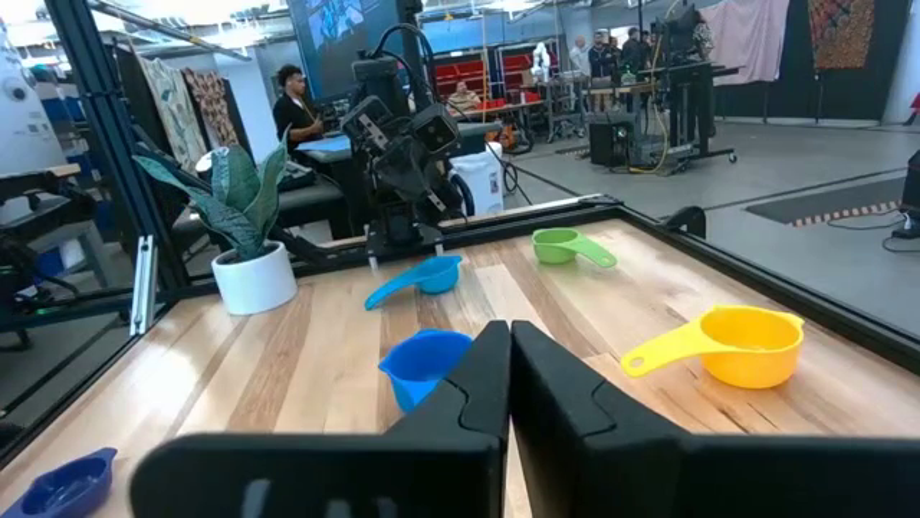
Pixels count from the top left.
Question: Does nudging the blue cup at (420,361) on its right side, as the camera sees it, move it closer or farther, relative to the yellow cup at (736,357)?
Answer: Farther

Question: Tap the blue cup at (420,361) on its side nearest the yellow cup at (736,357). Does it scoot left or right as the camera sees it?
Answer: Left

